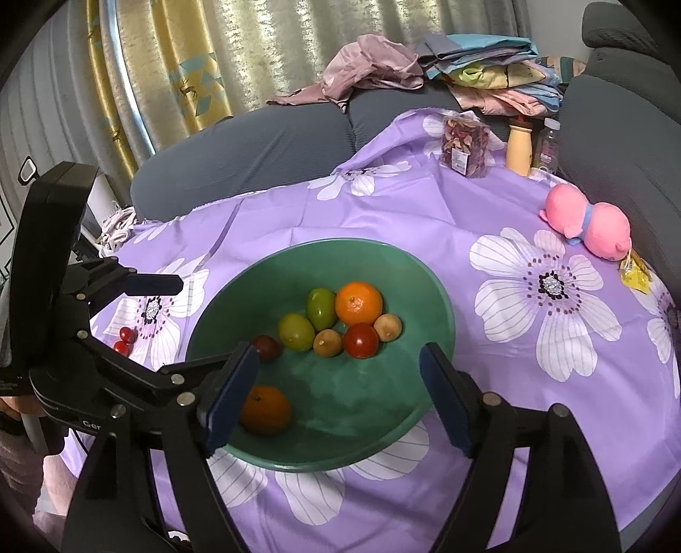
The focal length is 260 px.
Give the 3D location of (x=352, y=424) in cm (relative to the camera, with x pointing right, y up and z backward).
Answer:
(0.8, -11.7, -18.6)

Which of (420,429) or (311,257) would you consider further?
(311,257)

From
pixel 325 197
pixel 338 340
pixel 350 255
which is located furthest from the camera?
pixel 325 197

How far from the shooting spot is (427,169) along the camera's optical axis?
0.439 metres

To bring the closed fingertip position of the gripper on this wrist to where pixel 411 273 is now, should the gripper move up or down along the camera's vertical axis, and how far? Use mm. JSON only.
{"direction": "up", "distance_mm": 40}

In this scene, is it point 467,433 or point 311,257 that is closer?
point 467,433

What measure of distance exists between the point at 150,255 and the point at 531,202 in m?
0.823

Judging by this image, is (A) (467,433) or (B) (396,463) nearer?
(A) (467,433)

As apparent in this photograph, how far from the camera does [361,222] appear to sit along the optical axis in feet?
1.227

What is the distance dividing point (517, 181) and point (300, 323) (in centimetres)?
52.5

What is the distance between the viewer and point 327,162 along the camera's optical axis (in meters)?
0.603

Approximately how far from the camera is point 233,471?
0.490ft

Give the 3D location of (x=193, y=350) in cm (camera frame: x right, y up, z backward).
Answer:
(-12.0, -5.8, -18.2)

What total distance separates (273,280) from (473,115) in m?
0.548

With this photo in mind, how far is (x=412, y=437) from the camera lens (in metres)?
0.168

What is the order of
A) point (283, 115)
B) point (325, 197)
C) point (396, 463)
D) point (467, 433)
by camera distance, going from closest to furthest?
point (467, 433)
point (396, 463)
point (325, 197)
point (283, 115)

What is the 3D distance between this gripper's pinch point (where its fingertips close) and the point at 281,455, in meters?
0.104

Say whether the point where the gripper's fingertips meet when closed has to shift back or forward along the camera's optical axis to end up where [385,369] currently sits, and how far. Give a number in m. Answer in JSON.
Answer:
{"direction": "forward", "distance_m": 0.088}

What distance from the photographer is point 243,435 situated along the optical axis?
0.530ft

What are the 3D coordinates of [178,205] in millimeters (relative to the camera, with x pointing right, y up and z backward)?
(-500, 223, -661)

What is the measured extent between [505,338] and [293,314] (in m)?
0.212

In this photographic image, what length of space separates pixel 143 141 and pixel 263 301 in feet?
3.982

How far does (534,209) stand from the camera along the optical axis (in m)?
0.372

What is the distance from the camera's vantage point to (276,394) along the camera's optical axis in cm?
19.0

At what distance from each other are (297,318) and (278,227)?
238mm

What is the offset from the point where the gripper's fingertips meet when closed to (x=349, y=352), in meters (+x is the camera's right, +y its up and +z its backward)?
(0.005, -0.028, -0.094)

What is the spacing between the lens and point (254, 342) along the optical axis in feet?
0.795
